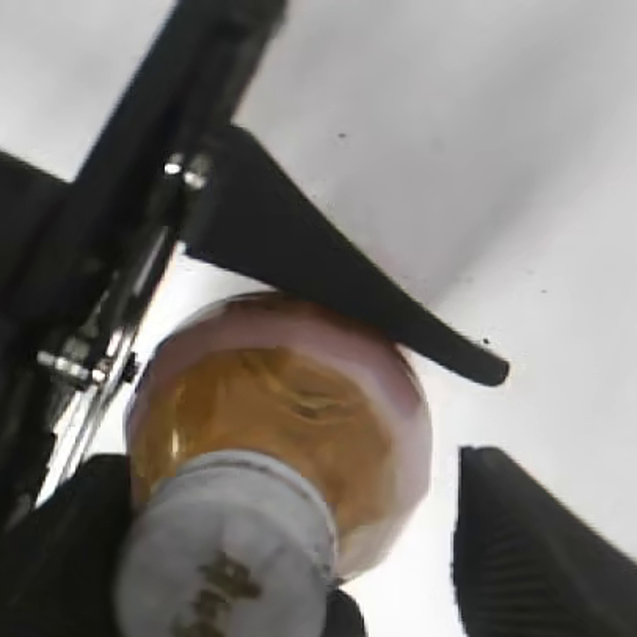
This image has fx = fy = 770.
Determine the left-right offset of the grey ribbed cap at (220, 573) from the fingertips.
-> 10 millimetres to the left
